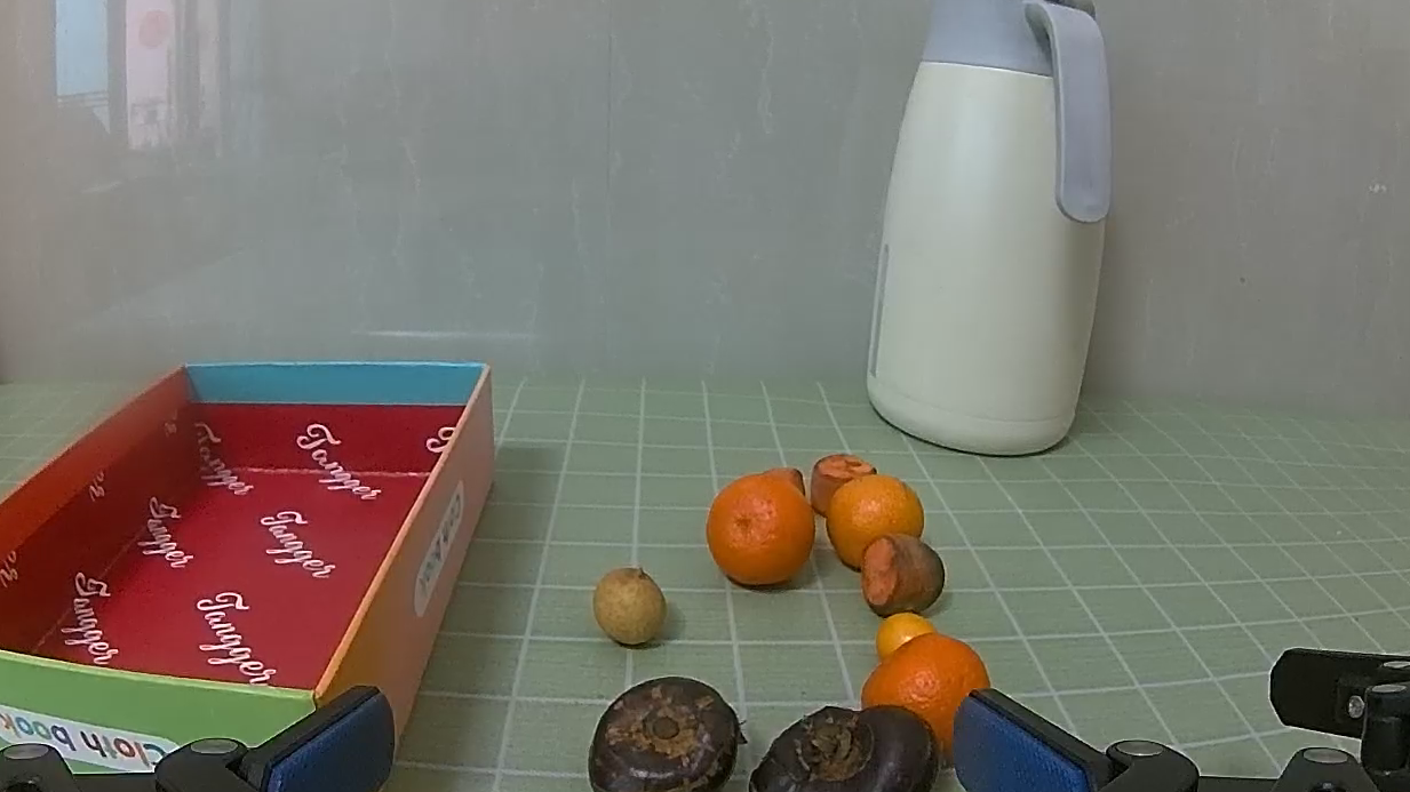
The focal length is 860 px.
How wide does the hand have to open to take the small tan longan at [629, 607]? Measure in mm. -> Somewhere near 26 millimeters.
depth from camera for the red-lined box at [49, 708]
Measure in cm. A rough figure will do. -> It's 18 centimeters away.
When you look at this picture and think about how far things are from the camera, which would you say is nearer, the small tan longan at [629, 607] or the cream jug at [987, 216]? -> The small tan longan is closest.
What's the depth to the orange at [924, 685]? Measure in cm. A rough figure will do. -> It's 23 centimeters away.
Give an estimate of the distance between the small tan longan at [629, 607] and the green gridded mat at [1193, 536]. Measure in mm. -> About 289 millimeters apart.
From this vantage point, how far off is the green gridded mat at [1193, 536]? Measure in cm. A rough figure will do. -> Its depth is about 37 centimeters.
